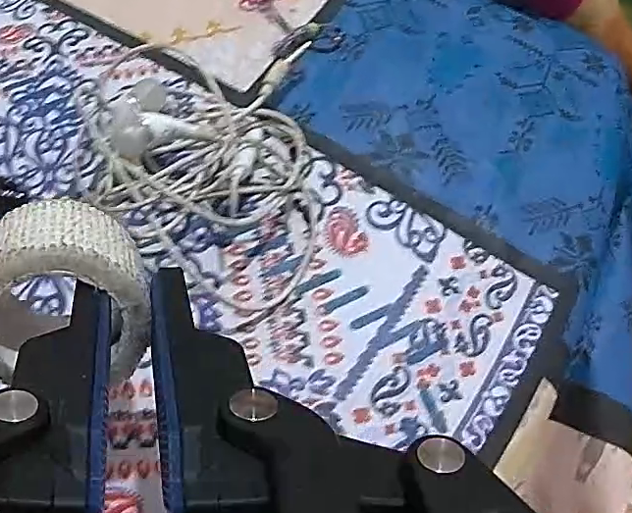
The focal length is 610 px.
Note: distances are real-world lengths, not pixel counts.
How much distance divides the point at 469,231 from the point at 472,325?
3.2cm

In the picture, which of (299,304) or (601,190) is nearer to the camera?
(299,304)

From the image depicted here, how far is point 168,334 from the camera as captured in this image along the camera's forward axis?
0.093 m

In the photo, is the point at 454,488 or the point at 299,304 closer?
the point at 454,488

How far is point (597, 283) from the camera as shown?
20.2 cm

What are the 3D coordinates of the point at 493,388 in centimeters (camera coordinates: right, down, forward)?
(5.5, 4.0, 17.5)

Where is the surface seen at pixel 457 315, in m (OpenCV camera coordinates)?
(0.045, 0.019, 0.185)

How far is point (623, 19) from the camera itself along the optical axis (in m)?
0.267

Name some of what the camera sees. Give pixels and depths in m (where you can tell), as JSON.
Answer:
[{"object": "white tape roll", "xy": [54, 290]}, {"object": "patterned bedspread", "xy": [383, 333], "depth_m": 0.181}]

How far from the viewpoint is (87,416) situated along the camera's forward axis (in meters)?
0.072

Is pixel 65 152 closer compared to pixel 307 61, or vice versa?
pixel 65 152

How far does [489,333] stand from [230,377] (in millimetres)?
118

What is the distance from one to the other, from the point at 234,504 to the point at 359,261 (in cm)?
12.8

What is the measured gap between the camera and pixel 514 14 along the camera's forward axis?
245mm

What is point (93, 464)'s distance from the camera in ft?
0.218

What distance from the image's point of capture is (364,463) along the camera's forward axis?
75mm

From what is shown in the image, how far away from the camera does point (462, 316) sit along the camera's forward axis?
0.185 meters

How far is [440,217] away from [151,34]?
0.439 feet
